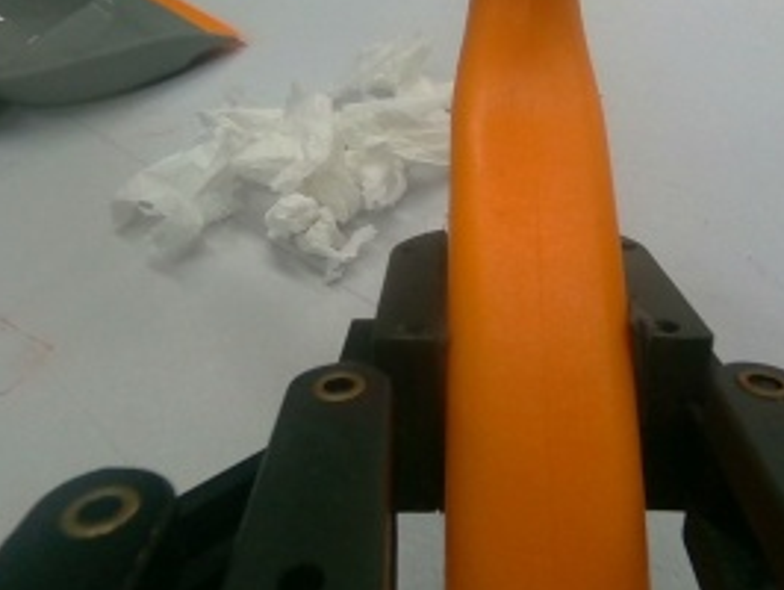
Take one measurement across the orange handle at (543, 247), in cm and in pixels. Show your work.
True size ~ 2.2 cm
Edges: (452, 247), (617, 247)
Size in pixels = 617 - 452 = 165 px
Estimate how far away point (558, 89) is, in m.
0.094
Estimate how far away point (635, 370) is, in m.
0.078
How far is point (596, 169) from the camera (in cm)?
8.9
